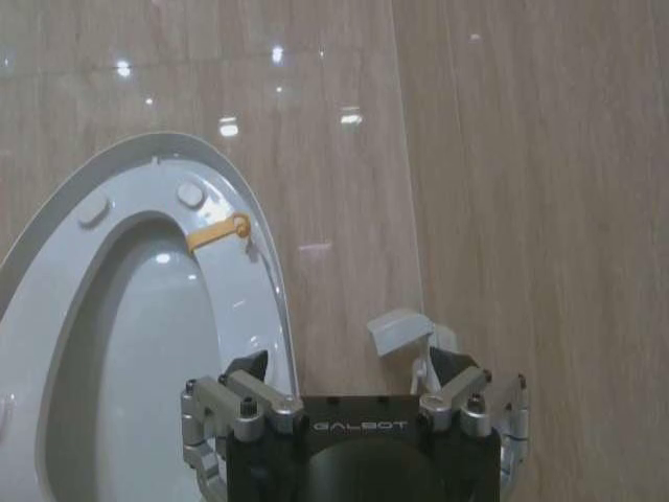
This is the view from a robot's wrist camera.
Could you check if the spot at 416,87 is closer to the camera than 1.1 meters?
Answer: yes
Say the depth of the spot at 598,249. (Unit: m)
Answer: 0.33
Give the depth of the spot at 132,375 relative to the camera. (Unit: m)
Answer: 0.45
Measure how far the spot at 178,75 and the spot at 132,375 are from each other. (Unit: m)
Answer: 0.52
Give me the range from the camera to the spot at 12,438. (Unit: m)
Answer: 0.36
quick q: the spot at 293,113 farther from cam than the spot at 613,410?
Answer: yes
